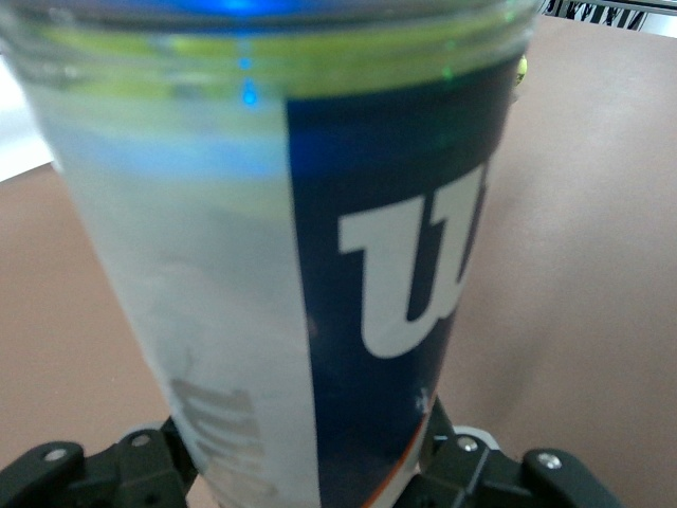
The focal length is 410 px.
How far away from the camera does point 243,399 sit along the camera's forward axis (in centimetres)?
7.9

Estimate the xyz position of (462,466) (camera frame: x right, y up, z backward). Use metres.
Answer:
(0.030, -0.052, -0.102)

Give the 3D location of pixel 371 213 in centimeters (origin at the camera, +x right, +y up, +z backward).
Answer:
(0.5, 0.7, -6.3)

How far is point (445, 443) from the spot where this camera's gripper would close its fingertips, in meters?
0.064

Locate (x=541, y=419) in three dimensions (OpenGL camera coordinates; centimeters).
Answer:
(11.2, -9.1, -22.9)

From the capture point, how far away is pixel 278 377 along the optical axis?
0.247ft

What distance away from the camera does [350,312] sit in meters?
0.071

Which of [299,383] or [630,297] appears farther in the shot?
[630,297]

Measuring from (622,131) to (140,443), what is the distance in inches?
23.54

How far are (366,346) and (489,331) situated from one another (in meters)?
0.221

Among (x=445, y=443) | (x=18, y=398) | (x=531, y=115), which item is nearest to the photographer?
(x=445, y=443)

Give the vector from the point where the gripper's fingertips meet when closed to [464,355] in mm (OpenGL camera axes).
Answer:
(89, 1, -96)

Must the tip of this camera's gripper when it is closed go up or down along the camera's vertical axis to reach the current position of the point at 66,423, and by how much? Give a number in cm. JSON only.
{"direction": "down", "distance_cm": 2.7}

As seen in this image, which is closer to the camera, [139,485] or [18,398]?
[139,485]

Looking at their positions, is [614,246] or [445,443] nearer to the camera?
[445,443]

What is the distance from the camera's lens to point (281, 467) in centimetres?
9.0

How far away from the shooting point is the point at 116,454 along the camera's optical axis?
0.345ft

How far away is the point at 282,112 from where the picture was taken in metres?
0.055

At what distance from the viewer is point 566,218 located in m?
0.367

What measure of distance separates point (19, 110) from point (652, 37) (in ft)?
3.626

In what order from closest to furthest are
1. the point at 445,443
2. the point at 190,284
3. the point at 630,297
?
1. the point at 190,284
2. the point at 445,443
3. the point at 630,297

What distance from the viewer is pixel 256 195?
58 millimetres

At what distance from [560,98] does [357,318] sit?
0.629 metres

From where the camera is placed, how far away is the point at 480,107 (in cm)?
6.9

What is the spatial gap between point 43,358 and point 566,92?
26.94 inches

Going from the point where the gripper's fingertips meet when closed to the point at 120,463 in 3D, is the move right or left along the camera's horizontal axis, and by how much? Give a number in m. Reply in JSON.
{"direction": "left", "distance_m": 0.045}

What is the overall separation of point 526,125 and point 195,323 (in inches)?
20.93
